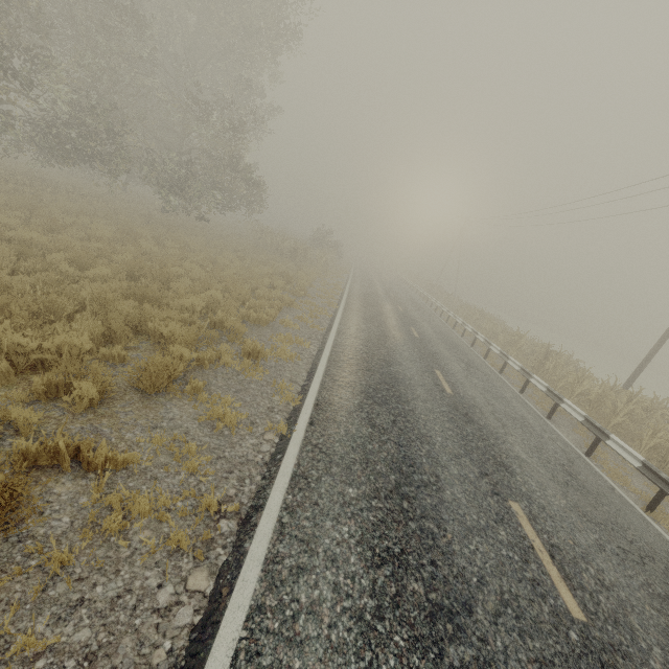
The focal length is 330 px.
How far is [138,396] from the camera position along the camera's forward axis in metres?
5.10

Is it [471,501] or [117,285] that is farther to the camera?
[117,285]

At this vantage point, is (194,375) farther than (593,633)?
Yes

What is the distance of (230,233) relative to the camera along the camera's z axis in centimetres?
2786

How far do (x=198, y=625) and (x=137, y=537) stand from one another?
1.02 metres

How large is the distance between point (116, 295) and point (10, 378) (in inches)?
136

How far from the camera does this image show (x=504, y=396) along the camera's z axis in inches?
438

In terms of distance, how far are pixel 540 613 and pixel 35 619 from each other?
15.3ft

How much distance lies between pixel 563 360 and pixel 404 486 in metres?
16.3

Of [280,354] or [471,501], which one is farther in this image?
[280,354]

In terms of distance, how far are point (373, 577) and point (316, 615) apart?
29.2 inches

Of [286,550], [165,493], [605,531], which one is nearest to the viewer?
[286,550]

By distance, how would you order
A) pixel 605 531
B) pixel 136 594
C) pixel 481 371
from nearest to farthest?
pixel 136 594 → pixel 605 531 → pixel 481 371

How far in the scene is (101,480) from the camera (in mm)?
3434

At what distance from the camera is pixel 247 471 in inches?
174

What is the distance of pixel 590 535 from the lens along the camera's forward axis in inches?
209

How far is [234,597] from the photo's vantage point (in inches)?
113

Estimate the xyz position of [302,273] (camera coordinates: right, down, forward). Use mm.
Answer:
(-1845, -3539, 19359)

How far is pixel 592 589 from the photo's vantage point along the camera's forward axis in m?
4.22

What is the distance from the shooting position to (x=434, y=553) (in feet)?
12.8

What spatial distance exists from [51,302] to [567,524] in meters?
9.72

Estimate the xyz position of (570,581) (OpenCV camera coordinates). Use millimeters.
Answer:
(2959, 3103, 4199)

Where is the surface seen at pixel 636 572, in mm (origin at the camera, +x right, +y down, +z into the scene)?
(4392, 3463, 4871)
